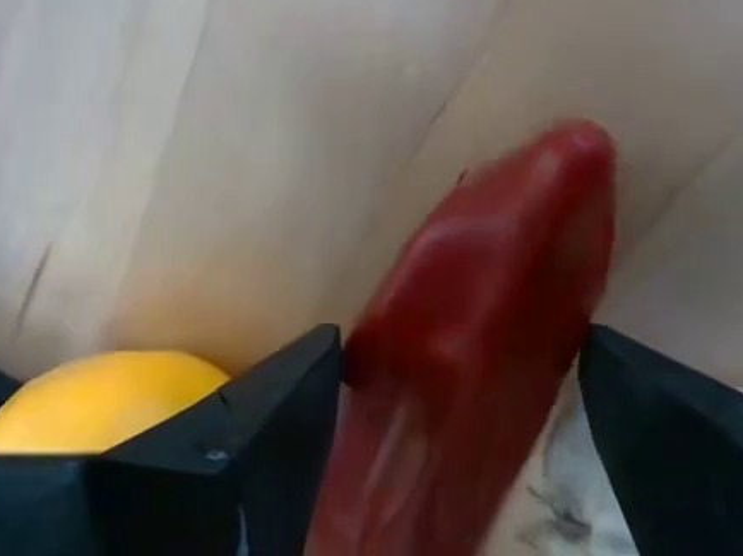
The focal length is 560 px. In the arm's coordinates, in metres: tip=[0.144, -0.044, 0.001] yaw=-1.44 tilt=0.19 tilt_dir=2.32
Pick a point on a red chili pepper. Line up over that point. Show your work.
Red chili pepper: at (483, 343)
Where the gripper would land: (444, 350)
Error right in the picture: about 0.007 m
Error up in the picture: about 0.010 m
Picture right, in the arm's axes = (cos(yaw), sin(yaw)) = (cos(-1.44), sin(-1.44)) = (0.130, -0.991)
Picture up, in the arm's axes = (-sin(yaw), cos(yaw)) = (0.991, 0.130)
Move = error right * picture right + error up * picture up = 0.007 * (0.130, -0.991) + 0.010 * (0.991, 0.130) = (0.011, -0.006) m
Target = tip + move = (0.144, -0.044) + (0.011, -0.006) = (0.155, -0.050) m
Distance to move = sqrt(0.011^2 + (-0.006)^2) = 0.013 m
Lined up before the move (within 0.02 m)? 0.013 < 0.02, so yes
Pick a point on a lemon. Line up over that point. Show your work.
Lemon: at (100, 402)
Where the gripper would land: (444, 350)
Error right in the picture: about -0.074 m
Error up in the picture: about -0.017 m
Picture right, in the arm's axes = (cos(yaw), sin(yaw)) = (cos(-1.44), sin(-1.44)) = (0.130, -0.991)
Picture up, in the arm's axes = (-sin(yaw), cos(yaw)) = (0.991, 0.130)
Move = error right * picture right + error up * picture up = -0.074 * (0.130, -0.991) + (-0.017) * (0.991, 0.130) = (-0.026, 0.071) m
Target = tip + move = (0.144, -0.044) + (-0.026, 0.071) = (0.118, 0.027) m
Distance to move = sqrt((-0.026)^2 + 0.071^2) = 0.076 m
Lined up before the move (within 0.02 m)? 0.076 >= 0.02, so no
